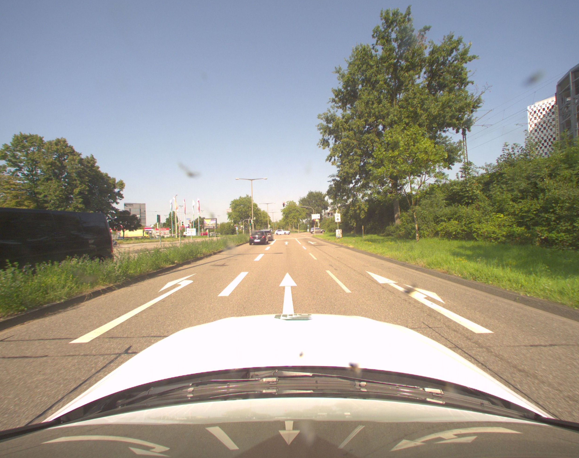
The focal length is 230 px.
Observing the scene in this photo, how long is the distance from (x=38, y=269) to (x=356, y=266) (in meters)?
9.04

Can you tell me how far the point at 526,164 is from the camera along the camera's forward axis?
1392cm

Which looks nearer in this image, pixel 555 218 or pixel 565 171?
pixel 555 218

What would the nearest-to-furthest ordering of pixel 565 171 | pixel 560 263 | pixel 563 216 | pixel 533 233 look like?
pixel 560 263, pixel 563 216, pixel 533 233, pixel 565 171

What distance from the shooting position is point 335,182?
28.1 m

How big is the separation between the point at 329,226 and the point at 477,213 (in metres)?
32.6

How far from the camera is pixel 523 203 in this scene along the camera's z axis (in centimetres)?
1104

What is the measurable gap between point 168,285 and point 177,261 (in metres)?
3.59

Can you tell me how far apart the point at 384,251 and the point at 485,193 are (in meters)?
12.1

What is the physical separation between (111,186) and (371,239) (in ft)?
210

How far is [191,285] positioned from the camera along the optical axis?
6.46m

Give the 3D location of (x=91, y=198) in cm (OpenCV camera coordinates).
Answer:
(-4615, -697, 5295)

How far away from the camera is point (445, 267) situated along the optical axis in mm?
6794

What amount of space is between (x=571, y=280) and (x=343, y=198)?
26.4 m

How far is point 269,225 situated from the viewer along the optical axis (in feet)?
254

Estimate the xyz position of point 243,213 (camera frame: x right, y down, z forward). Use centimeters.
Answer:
(-1612, -513, 7864)

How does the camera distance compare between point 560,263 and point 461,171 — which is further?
point 461,171

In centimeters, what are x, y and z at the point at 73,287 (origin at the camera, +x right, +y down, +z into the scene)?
(-487, 131, 514)

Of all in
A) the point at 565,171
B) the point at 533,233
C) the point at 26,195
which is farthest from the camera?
the point at 26,195

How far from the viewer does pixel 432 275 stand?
7.00 metres

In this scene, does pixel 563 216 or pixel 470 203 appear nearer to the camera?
pixel 563 216

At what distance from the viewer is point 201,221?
259ft

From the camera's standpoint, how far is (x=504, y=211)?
13.5 meters
